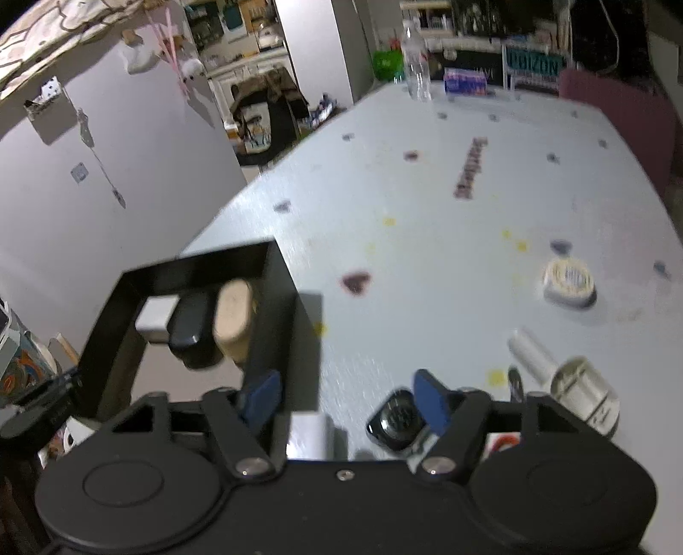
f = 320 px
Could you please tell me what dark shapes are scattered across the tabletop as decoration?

Small hearts

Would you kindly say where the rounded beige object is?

It is inside the open black box, next to a black object.

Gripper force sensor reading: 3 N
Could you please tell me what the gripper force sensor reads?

3 N

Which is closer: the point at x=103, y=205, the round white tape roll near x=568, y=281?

the round white tape roll near x=568, y=281

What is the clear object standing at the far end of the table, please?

A plastic bottle

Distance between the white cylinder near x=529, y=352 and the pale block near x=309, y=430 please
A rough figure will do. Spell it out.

seventeen centimetres

